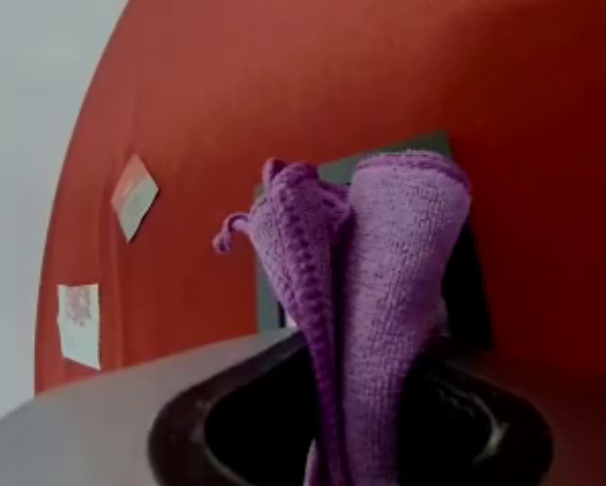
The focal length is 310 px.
Weighing the point at [438, 15] against the purple cloth at [381, 249] for camera distance, the nearer is the purple cloth at [381, 249].
The photo places the point at [373, 11] at a depth of 16.8 centimeters.
In this image, the depth of the point at [186, 279] is roughly 22.8 centimeters.
Of the point at [88, 161] and the point at [409, 210], the one with the larger depth is the point at [88, 161].
